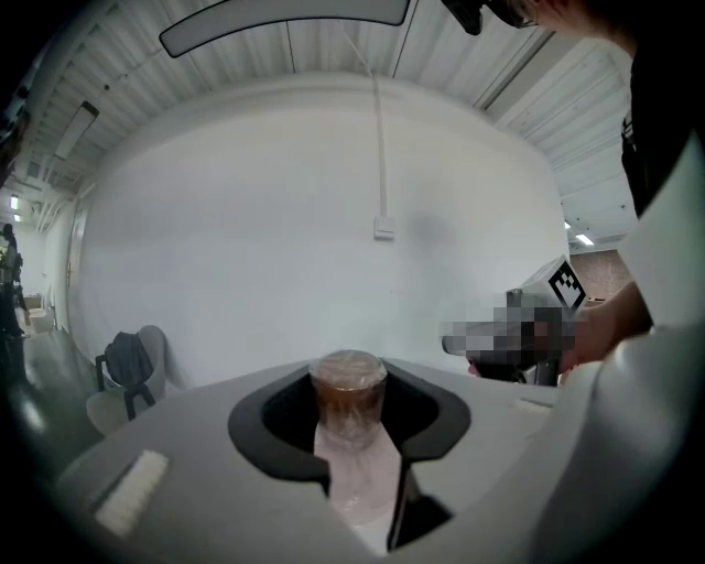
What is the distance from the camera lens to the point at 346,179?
0.686 metres

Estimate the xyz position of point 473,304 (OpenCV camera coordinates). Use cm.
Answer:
(61.7, 12.5, 73.0)

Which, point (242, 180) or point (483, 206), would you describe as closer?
point (242, 180)

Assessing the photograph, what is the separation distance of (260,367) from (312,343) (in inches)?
10.93

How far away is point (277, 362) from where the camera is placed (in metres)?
0.651

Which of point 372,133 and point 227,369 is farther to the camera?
point 372,133

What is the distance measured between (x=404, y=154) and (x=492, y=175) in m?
0.634

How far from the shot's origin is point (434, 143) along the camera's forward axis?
0.731 m

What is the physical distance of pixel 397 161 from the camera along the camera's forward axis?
70.8cm

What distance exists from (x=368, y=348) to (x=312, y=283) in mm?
366

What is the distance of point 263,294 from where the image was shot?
2.139 ft

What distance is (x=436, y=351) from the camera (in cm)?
70.7

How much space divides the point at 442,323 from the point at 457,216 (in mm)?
540

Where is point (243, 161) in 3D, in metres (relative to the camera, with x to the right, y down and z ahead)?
(-0.542, -0.601, 0.646)

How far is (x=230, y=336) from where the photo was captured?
63.6cm

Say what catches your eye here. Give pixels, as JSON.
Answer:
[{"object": "bottle", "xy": [348, 402]}]

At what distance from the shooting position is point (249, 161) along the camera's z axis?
64.8cm
